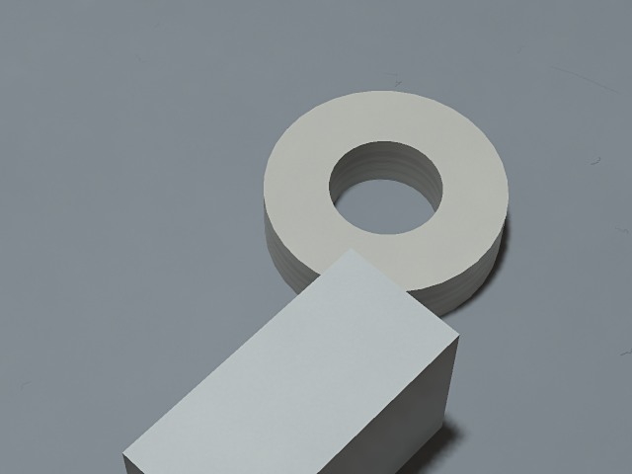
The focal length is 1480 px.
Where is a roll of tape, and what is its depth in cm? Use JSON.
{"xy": [397, 153], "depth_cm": 42.6}
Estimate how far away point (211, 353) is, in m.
0.41
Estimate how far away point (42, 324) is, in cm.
41.0
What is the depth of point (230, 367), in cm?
34.6
